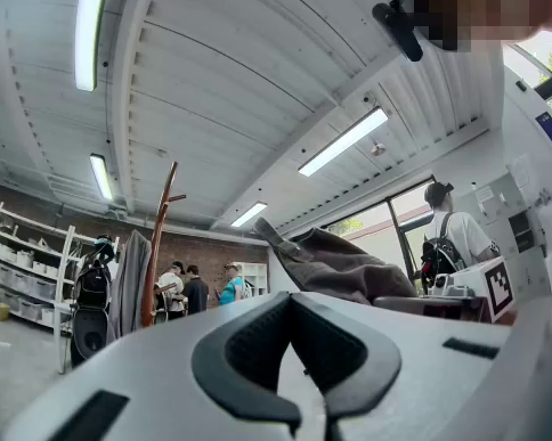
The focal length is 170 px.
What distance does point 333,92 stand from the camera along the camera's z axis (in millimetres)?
1409

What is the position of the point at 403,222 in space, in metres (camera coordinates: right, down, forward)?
(2.301, 0.064, 2.652)

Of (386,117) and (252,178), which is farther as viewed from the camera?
(252,178)

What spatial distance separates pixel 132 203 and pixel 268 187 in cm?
292.4

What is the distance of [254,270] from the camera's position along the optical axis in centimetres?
479.5

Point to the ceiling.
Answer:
(224, 48)

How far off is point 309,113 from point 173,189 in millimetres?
2631

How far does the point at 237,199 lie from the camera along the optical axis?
10.125ft

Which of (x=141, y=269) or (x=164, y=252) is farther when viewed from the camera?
(x=164, y=252)

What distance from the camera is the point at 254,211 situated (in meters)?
3.15

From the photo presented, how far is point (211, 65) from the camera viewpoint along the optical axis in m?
1.15

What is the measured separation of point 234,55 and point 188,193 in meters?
2.51

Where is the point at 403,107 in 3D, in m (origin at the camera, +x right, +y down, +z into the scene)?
(1.485, -1.335, 1.477)

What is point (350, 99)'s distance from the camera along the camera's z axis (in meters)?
1.35

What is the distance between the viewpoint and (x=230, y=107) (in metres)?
1.58

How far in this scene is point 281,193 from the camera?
3.21 metres

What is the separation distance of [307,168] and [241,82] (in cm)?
121.7

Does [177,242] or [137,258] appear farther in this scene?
[177,242]
